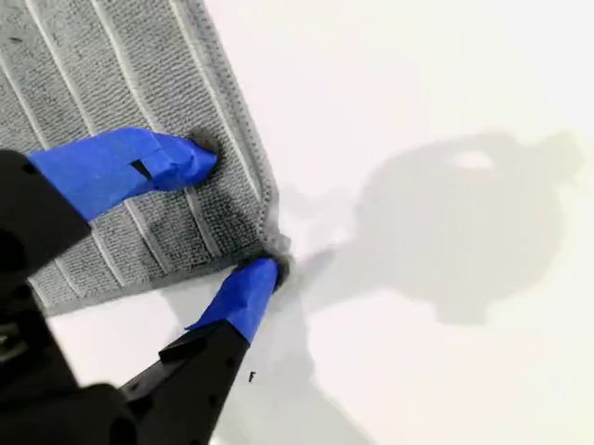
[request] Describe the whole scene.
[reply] A grey cloth with lighter stripes lies on a plain white surface, with one corner pointing toward the middle of the view. A black gripper with two blue-tipped fingers reaches in from the left to that corner. A soft grey shadow falls across the otherwise empty surface on the right.
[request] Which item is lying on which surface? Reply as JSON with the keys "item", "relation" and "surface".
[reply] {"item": "grey striped cloth", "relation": "on", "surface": "white surface"}
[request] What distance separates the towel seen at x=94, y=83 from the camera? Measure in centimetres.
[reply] 15 cm.
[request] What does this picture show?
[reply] A black gripper with blue fingertips is at the corner of a grey striped cloth on a white surface.
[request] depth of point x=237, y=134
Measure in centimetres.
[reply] 14 cm.
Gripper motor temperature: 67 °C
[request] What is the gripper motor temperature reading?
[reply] 67 °C
